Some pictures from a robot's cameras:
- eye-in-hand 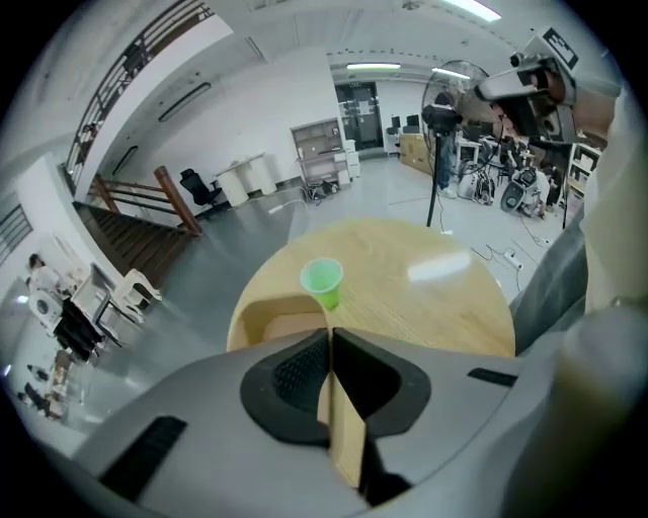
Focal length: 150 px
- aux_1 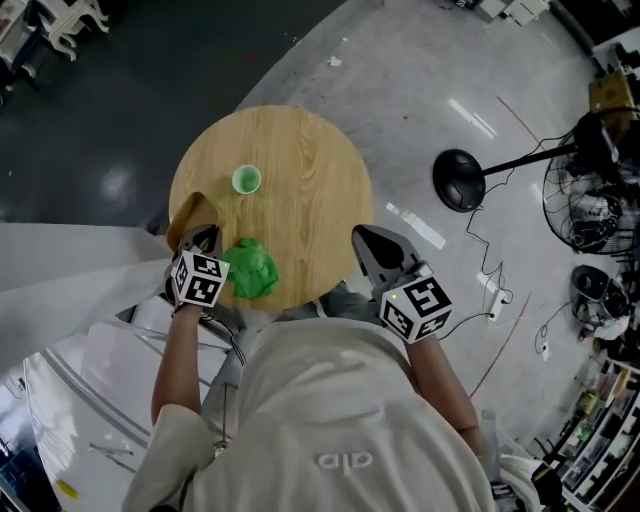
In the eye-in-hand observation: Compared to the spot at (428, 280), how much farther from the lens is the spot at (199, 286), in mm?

880

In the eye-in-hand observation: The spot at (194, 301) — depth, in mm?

1024

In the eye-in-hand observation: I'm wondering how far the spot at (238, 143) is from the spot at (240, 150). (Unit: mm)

151

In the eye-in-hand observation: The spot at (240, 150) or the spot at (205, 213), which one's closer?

spot at (240, 150)

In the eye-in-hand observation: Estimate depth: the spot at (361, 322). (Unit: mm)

259

